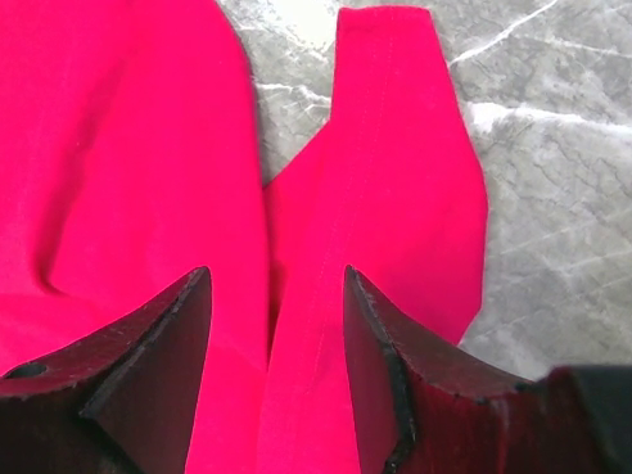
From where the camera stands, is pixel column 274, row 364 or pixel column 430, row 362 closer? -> pixel column 430, row 362
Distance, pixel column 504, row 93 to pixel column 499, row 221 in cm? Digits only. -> 5.6
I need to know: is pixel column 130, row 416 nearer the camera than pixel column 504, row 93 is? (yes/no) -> yes
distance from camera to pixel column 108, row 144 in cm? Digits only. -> 23.2
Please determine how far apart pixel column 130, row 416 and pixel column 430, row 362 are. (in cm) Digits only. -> 4.8
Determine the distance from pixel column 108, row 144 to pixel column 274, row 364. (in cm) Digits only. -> 12.8
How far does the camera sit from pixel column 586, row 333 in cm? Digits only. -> 23.6
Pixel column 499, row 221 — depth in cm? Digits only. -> 23.0
